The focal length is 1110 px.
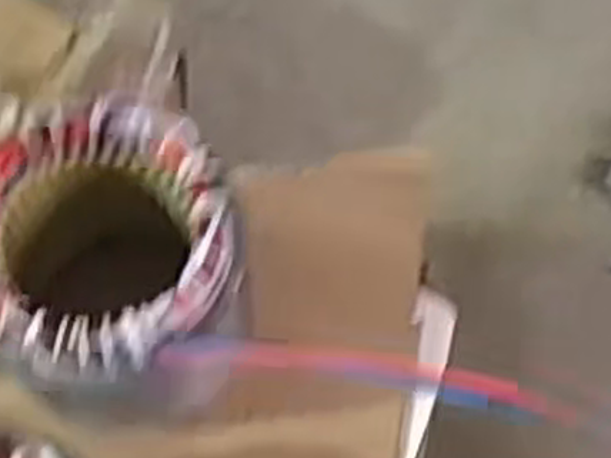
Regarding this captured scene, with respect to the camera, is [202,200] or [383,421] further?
[383,421]

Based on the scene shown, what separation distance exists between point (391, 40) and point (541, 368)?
1.792 feet

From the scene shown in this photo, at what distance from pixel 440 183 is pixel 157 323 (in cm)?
136.0

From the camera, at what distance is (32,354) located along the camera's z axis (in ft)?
1.819

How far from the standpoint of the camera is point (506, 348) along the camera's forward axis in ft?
5.241

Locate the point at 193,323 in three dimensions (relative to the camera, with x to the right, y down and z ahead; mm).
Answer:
(-57, 48, 566)

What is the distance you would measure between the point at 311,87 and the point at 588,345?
57.0 cm

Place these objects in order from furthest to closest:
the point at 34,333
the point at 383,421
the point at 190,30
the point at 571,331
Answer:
the point at 190,30 > the point at 571,331 > the point at 383,421 > the point at 34,333

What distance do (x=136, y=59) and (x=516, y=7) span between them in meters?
0.783

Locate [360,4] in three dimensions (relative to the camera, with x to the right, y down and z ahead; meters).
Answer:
(0.089, -0.356, 1.823)

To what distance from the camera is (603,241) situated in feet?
5.269

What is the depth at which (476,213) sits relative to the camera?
6.128 ft

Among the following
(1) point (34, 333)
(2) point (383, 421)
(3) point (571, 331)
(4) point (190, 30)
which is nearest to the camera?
(1) point (34, 333)

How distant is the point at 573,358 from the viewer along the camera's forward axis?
5.181 ft

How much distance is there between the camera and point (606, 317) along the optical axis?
5.160ft

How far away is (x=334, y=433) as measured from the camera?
66.0cm

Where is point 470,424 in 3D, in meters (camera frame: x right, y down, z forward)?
(0.208, 0.246, 1.382)

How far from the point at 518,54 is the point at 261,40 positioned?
0.427 meters

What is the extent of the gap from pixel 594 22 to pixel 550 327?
1.796 ft

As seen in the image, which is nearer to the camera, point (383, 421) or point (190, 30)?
point (383, 421)

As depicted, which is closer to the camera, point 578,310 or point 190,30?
point 578,310

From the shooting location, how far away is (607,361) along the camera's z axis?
5.137 feet

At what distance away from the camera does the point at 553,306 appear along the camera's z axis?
160.7 cm
